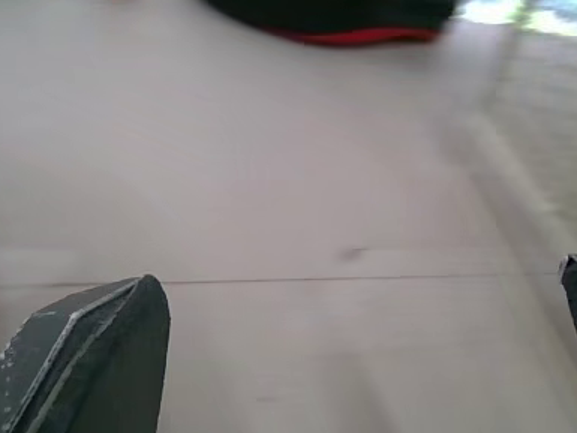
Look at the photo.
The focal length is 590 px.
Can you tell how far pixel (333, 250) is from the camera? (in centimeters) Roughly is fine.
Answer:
~25 centimetres
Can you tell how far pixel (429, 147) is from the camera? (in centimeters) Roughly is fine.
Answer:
~35 centimetres
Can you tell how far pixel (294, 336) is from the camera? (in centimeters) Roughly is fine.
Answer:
~21 centimetres
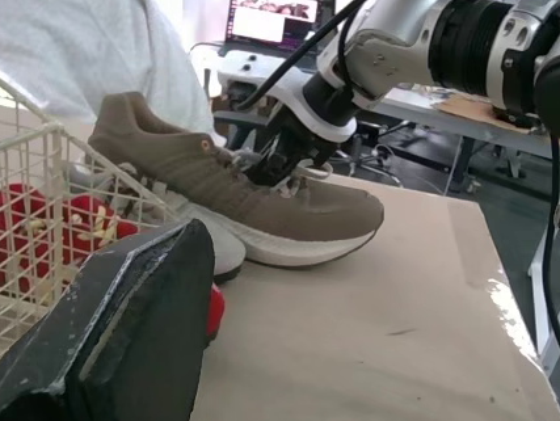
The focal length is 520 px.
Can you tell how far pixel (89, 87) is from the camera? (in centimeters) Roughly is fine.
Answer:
~100 centimetres
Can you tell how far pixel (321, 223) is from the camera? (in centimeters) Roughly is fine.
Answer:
~41 centimetres
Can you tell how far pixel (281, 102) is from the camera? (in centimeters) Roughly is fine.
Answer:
~41 centimetres
